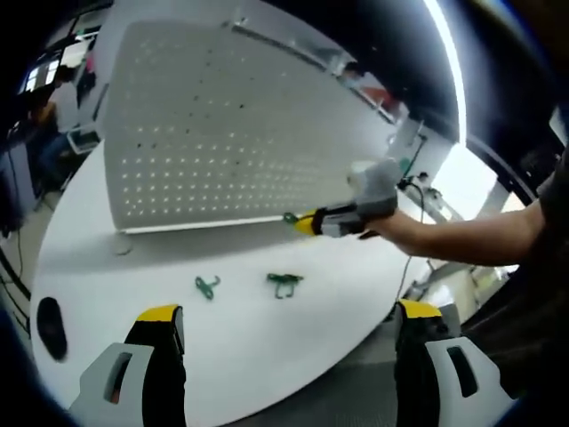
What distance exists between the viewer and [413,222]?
0.232 meters

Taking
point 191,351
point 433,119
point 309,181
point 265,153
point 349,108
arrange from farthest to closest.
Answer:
1. point 433,119
2. point 309,181
3. point 349,108
4. point 265,153
5. point 191,351

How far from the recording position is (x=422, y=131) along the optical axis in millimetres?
3904

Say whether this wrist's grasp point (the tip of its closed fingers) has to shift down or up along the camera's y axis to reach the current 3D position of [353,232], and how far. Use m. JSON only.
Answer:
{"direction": "up", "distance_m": 0.027}

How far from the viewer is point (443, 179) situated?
368.2cm

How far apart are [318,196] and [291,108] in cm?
28.8

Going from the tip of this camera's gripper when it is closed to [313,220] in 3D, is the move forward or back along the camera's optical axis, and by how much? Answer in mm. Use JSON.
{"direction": "forward", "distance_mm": 186}

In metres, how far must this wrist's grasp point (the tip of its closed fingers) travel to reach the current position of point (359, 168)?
0.195

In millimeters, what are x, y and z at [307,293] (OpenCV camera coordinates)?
(39, 149, 351)

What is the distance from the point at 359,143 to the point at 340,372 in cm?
55.5

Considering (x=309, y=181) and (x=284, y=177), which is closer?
(x=284, y=177)

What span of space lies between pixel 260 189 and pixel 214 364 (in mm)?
346

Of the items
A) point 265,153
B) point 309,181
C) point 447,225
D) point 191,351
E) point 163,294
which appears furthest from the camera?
point 309,181

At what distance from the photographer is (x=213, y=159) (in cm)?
30.1

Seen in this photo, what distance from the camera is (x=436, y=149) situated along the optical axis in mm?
3697

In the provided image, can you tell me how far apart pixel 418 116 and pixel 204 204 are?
559.0cm

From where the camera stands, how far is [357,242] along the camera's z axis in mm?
578

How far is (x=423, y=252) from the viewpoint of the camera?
226 mm

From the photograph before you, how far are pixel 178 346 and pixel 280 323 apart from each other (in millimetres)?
247

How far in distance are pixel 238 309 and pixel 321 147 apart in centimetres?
38.0

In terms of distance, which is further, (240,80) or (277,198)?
(277,198)

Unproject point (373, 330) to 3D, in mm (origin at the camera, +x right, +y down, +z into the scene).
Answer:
(190, 248, 330)

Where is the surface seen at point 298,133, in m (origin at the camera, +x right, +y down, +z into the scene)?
(0.023, -0.170, 0.359)

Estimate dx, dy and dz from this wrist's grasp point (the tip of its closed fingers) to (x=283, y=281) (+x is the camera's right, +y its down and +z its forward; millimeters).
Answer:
(-5, 74, 228)

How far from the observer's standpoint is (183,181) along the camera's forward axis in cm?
29.4

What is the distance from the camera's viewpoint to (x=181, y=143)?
0.249 meters

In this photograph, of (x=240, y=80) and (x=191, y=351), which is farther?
(x=240, y=80)
